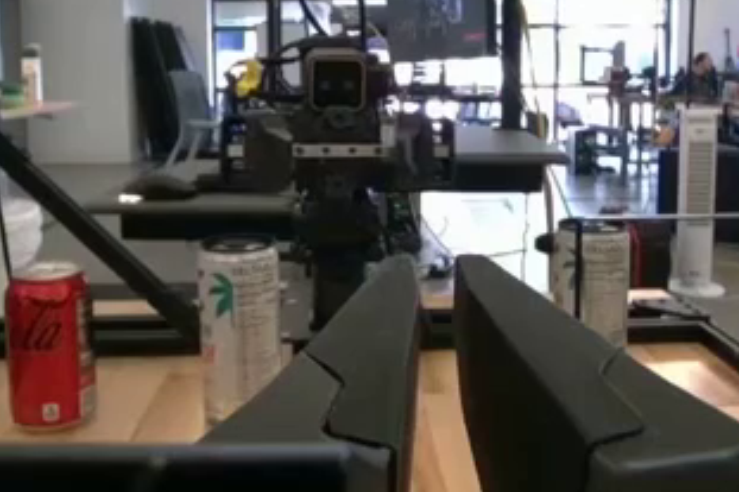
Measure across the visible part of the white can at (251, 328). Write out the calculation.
Real size ≈ 5.4 cm
Edge pixels: (203, 331), (279, 327)
Size in the image = √((279 - 203)² + (331 - 327)²) = 76 px
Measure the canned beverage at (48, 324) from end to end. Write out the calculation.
Real size ≈ 12.7 cm
Edge pixels: (44, 262), (55, 428)
Size in the image = √((55 - 44)² + (428 - 262)²) = 166 px
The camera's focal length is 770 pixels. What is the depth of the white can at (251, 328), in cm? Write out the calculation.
Depth = focal length × real size / size in the image = 770 × 5.4 / 76 = 54.7 cm
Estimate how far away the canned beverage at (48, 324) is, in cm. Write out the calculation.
Depth = focal length × real size / size in the image = 770 × 12.7 / 166 = 58.9 cm
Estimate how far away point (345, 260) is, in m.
0.75
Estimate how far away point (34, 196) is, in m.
0.74
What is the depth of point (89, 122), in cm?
523.4
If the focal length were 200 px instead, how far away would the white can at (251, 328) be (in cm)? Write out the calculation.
Depth = focal length × real size / size in the image = 200 × 5.4 / 76 = 14.2 cm
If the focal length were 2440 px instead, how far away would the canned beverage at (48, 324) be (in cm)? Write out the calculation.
Depth = focal length × real size / size in the image = 2440 × 12.7 / 166 = 186.7 cm
